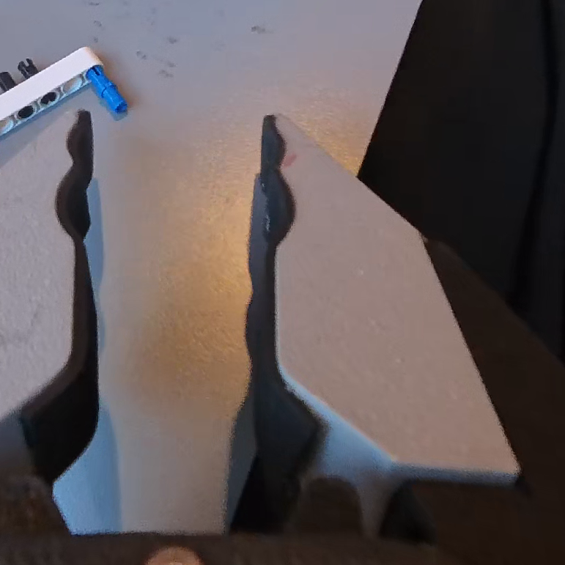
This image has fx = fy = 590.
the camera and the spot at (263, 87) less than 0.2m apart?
yes

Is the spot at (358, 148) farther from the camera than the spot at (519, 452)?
yes

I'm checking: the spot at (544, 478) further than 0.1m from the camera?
no

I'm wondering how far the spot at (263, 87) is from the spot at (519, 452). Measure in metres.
~0.129m

